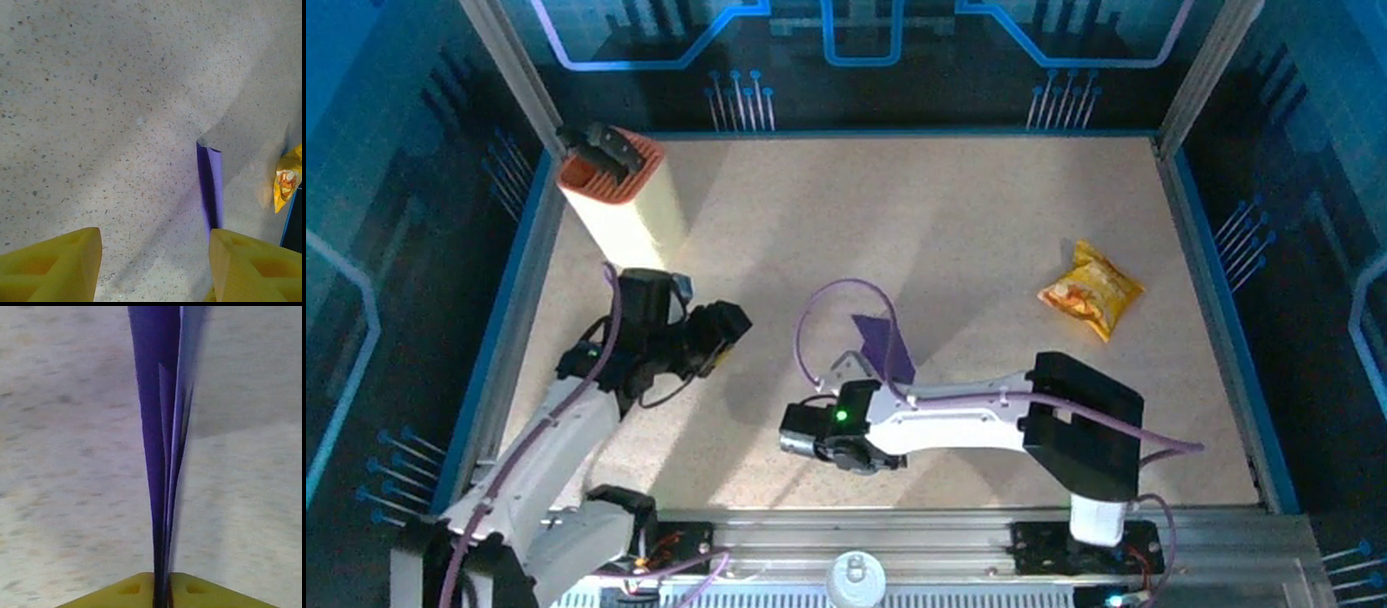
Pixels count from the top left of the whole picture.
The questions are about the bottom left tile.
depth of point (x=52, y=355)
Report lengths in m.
About 0.135 m.
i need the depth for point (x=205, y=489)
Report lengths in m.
About 0.191 m.
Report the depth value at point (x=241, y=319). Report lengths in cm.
About 20.6 cm.
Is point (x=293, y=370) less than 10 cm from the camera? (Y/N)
N.
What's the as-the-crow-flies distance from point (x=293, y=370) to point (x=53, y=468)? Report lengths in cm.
About 19.7 cm.
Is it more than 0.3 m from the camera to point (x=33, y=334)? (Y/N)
N.
